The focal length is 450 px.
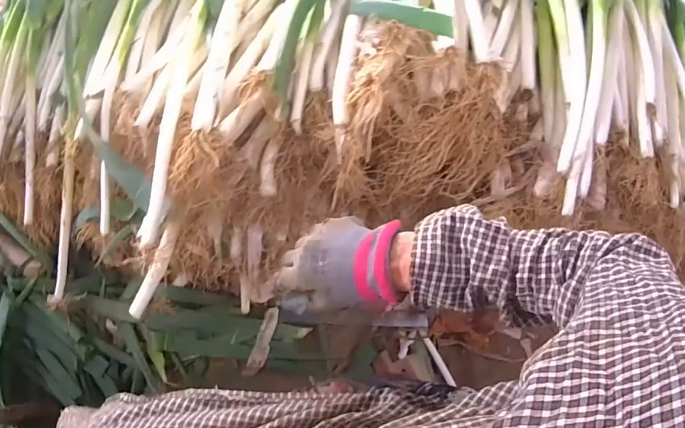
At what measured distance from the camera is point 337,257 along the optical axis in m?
0.413

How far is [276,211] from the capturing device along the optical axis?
0.633m

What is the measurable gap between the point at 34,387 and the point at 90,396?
0.468ft

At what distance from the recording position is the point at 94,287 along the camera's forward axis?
76.7cm

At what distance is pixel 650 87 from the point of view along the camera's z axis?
0.575m

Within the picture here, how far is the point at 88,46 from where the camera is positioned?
644 millimetres

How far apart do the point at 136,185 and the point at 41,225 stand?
264mm

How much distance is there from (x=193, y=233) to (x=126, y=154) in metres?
0.154

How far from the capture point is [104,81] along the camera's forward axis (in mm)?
614

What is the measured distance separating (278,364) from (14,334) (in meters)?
0.579

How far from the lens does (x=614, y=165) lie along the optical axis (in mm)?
626

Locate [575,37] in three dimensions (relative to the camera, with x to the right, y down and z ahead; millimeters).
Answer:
(361, -262, 579)

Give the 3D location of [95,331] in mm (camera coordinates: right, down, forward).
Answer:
(-476, 238, 757)

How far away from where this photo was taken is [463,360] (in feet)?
2.824

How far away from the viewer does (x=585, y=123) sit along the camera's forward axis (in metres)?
0.579

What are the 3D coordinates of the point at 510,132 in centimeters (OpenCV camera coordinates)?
(25.0, -11.7, 62.3)
